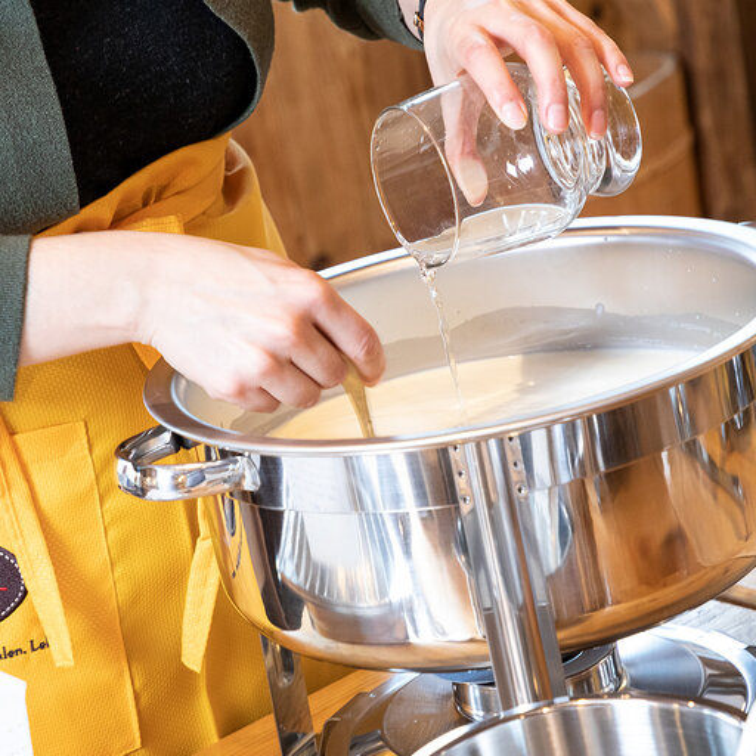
Question: open gripper how much for the metal stand at 508,576?
Answer: about 3.8 cm

Question: What's the range from the camera to the wooden stirring stick?
Answer: about 118.9 cm

Question: From where this photo was taken, how far away is the metal stand at 508,576?
Answer: about 101.3 cm

